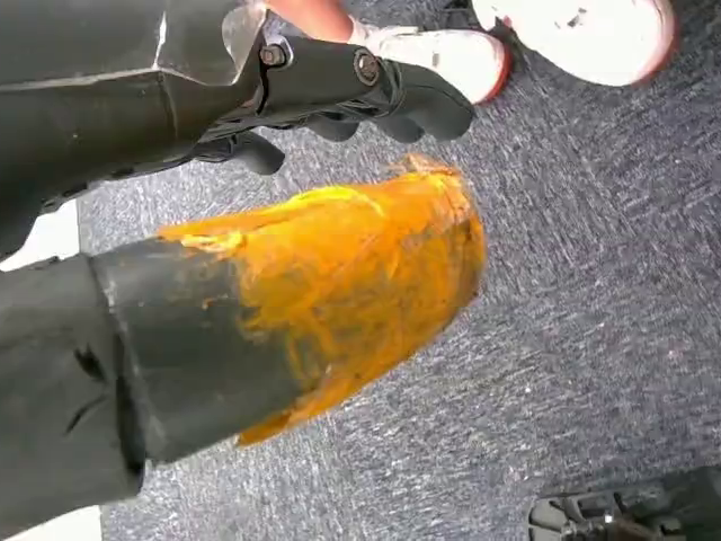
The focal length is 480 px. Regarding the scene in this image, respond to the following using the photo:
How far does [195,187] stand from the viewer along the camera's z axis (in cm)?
101.5

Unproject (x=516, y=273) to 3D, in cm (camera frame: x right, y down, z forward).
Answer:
(18.4, 0.3, 57.9)

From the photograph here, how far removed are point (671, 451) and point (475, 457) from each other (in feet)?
0.672

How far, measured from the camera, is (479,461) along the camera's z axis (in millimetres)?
582

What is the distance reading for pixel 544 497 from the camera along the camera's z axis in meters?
0.530

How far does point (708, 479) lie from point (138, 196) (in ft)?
3.875

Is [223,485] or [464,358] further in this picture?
[223,485]

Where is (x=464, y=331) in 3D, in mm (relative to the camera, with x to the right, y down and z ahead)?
(130, 77, 611)

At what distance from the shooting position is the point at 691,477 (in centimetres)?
45.0

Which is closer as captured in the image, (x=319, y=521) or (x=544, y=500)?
(x=544, y=500)

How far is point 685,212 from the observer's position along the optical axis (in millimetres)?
483

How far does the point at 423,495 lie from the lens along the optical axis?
0.624 metres

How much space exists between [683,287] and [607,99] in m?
0.218

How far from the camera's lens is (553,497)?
1.709 ft

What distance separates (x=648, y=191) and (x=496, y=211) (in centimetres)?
16.2

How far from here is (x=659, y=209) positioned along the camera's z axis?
1.631ft

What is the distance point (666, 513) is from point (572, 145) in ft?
1.260

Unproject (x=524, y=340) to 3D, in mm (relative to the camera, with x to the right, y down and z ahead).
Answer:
(189, 82, 565)

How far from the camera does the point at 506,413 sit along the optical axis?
56.9cm

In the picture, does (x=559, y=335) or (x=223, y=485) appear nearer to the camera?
(x=559, y=335)

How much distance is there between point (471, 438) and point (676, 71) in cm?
45.9
